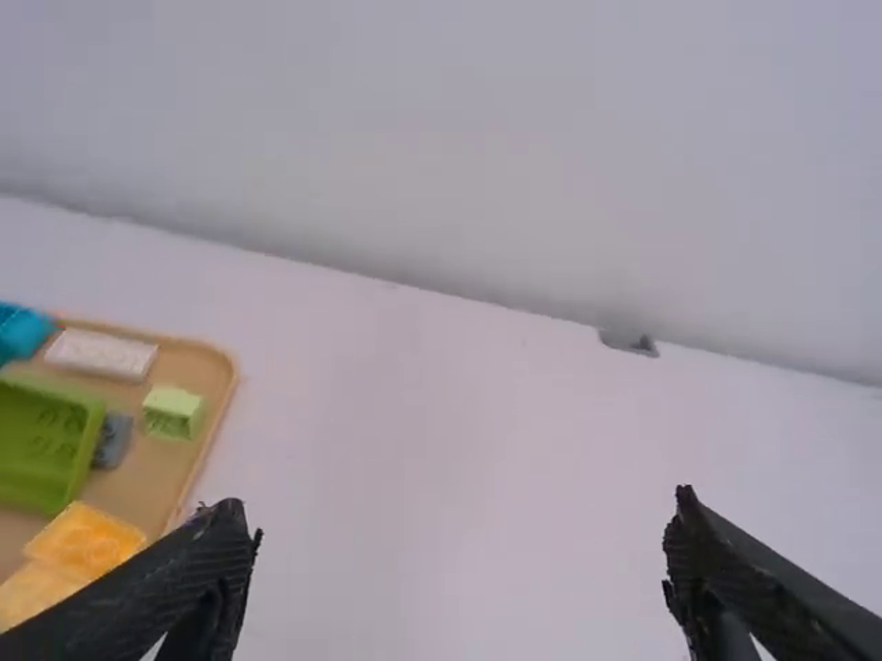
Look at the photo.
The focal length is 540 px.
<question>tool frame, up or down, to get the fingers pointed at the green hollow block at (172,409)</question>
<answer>down</answer>
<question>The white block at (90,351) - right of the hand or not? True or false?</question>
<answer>false</answer>
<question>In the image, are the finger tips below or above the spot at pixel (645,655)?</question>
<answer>above</answer>
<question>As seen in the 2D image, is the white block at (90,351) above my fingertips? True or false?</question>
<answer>true</answer>
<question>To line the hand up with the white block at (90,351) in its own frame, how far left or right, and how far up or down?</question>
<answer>10.3 in left and 4.2 in down</answer>
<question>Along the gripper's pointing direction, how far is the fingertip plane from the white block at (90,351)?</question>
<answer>10.6 in</answer>
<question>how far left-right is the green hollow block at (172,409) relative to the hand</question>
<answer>7.1 in left</answer>
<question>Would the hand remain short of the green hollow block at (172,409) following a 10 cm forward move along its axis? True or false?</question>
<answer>true</answer>
